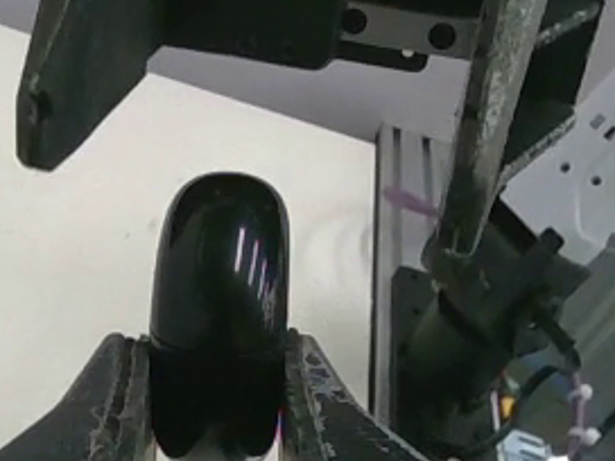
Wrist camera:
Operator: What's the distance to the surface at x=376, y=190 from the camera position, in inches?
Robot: 30.1 inches, roughly.
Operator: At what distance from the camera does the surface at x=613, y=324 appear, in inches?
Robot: Approximately 29.3 inches.
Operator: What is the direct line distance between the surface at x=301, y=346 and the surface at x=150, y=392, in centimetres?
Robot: My estimate is 2.6 centimetres.
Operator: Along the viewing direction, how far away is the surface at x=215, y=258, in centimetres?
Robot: Approximately 12.6 centimetres.
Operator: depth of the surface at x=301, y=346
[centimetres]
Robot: 13.6 centimetres from the camera.
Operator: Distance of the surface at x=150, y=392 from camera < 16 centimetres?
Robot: Yep.
